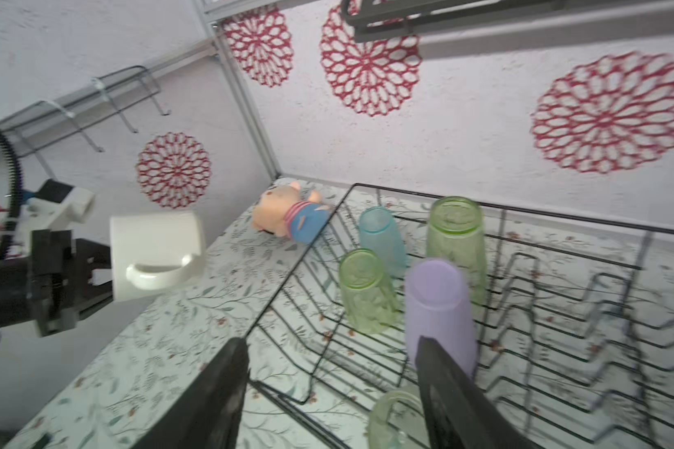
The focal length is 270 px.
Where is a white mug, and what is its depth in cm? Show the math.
Pixel: (160, 240)
Edge pixels: (154, 213), (161, 293)
Span in pixels = sqrt((161 - 154)^2 + (293 - 213)^2) = 80 px
Physical span: about 7.6 cm
Distance from the camera = focal length * physical span / span in pixels = 270 * 7.6 / 80 = 25.6 cm
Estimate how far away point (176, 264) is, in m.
0.271
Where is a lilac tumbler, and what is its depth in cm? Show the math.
Pixel: (435, 286)
Edge pixels: (405, 319), (471, 317)
Span in pixels = sqrt((471 - 405)^2 + (319 - 317)^2) = 66 px
Physical span: about 6.5 cm
Distance from the camera = focal length * physical span / span in pixels = 270 * 6.5 / 66 = 26.6 cm
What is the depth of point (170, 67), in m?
0.593
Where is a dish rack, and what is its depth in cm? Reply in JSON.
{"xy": [601, 323], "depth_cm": 35.0}
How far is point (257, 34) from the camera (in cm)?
62.3
